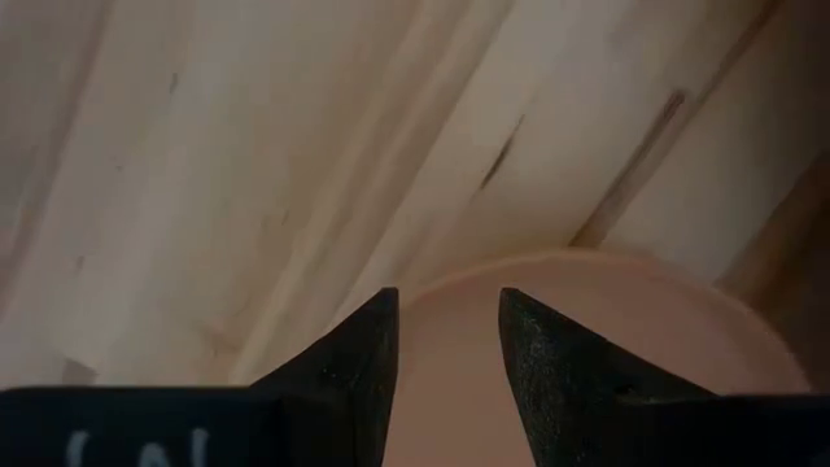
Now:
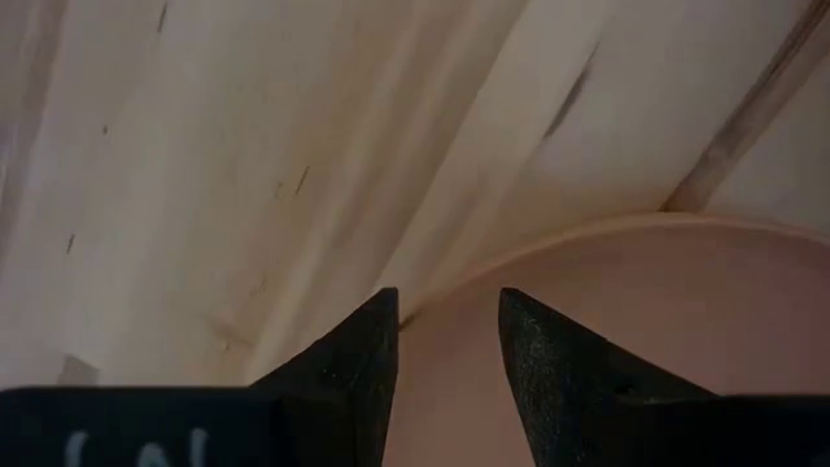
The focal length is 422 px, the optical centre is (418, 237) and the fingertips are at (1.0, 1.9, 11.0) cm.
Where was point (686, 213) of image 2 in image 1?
[588, 248]
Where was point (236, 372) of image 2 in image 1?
[223, 375]
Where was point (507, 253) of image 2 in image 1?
[453, 279]
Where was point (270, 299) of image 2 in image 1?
[256, 313]
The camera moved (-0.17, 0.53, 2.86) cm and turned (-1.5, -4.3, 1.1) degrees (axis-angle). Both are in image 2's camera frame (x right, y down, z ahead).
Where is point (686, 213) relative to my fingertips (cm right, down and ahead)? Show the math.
Match in image 1: (588, 248)
Lens distortion: small
Corrected for the turn = (588, 248) rotated by (1.5, 4.3, -1.1) degrees = (626, 233)
Shift in x = 626 - 686 = -60 px
Pixels from centre = 626 - 418 = 208 px
Depth = (focal length * move right - pixels from centre * move ahead) / shift = (422 * (-0.17) - 208 * 2.86) / (-60) = (-71.74 - 594.88) / (-60) = -666.62 / (-60) = 11.1 cm
Right of the camera = (x - centre x) * depth / focal length = (686 - 418) * 11.1 / 422 = 7.0 cm
Down from the camera = (y - centre y) * depth / focal length = (213 - 237) * 11.1 / 422 = -0.6 cm
Offset = (right, down, depth) - fingertips = (7.0, -0.6, 11.1) - (1.0, 1.9, 11.0) = (6.0, -2.5, 0.1) cm
Between the fingers? no
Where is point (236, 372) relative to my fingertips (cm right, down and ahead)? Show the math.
Match in image 1: (223, 375)
Lens distortion: small
Corrected for the turn = (223, 375) rotated by (1.5, 4.3, -1.1) degrees = (264, 362)
Shift in x = 264 - 236 = 28 px
Pixels from centre = 264 - 418 = -154 px
Depth = (focal length * move right - pixels from centre * move ahead) / shift = (422 * (-0.17) - (-154) * 2.86) / 28 = (-71.74 - (-440.44)) / 28 = 368.7 / 28 = 13.2 cm
Right of the camera = (x - centre x) * depth / focal length = (236 - 418) * 13.2 / 422 = -5.7 cm
Down from the camera = (y - centre y) * depth / focal length = (372 - 237) * 13.2 / 422 = 4.2 cm
Offset = (right, down, depth) - fingertips = (-5.7, 4.2, 13.2) - (1.0, 1.9, 11.0) = (-6.7, 2.3, 2.2) cm
Between the fingers? no
